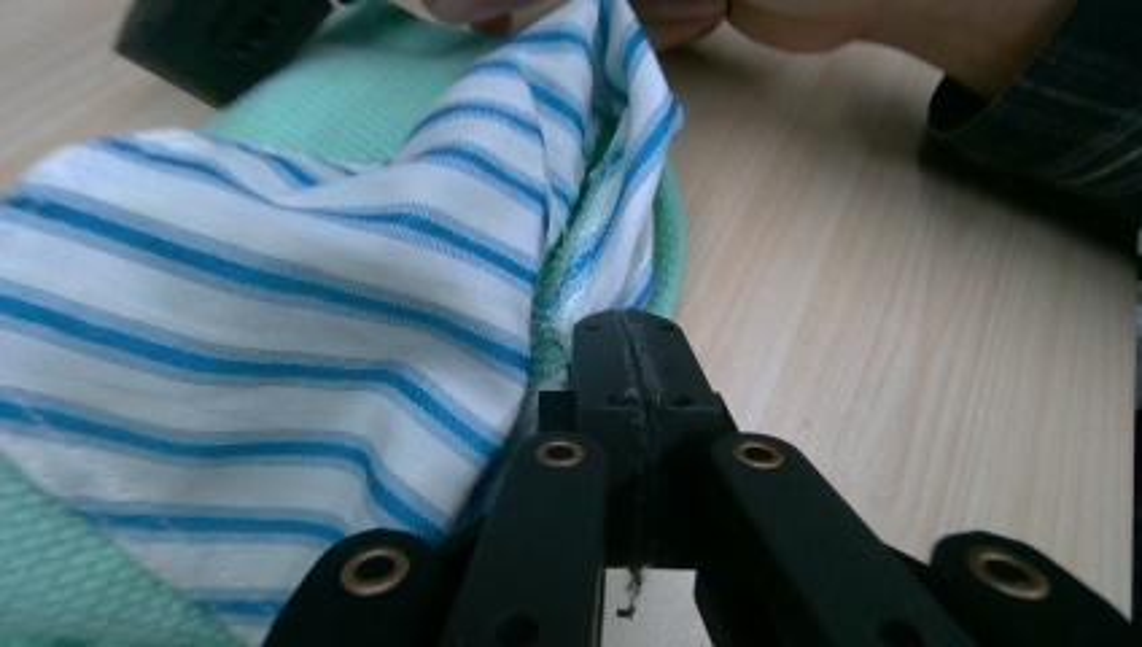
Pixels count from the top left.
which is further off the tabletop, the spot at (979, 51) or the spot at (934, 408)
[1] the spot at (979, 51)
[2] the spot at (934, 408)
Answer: [1]
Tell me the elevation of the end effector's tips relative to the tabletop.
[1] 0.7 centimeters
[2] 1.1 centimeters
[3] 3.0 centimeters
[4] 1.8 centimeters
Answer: [3]
